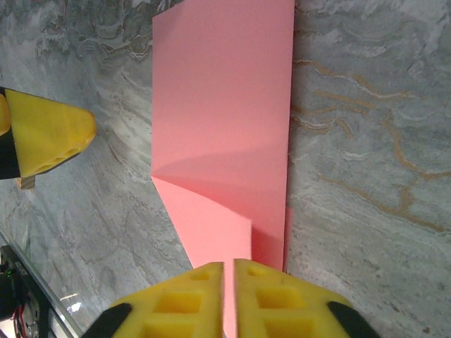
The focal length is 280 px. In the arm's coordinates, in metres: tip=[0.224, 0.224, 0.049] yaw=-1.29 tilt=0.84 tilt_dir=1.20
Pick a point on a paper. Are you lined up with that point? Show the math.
Paper: at (223, 52)
Going straight down, the gripper lands at: (280, 252)
Gap right in the picture ~ -0.027 m
Gap up in the picture ~ 0.094 m
Picture right, in the arm's axes = (cos(yaw), sin(yaw)) = (cos(-1.29), sin(-1.29)) = (0.277, -0.961)
Picture up, in the arm's axes = (-sin(yaw), cos(yaw)) = (0.961, 0.277)
Move = gap right * picture right + gap up * picture up = -0.027 * (0.277, -0.961) + 0.094 * (0.961, 0.277) = (0.083, 0.052) m
Goal = tip + move = (0.224, 0.224) + (0.083, 0.052) = (0.307, 0.276) m
Distance to move = sqrt(0.083**2 + 0.052**2) = 0.098 m
Lined up (within 0.02 m)? 0.098 >= 0.02, so no
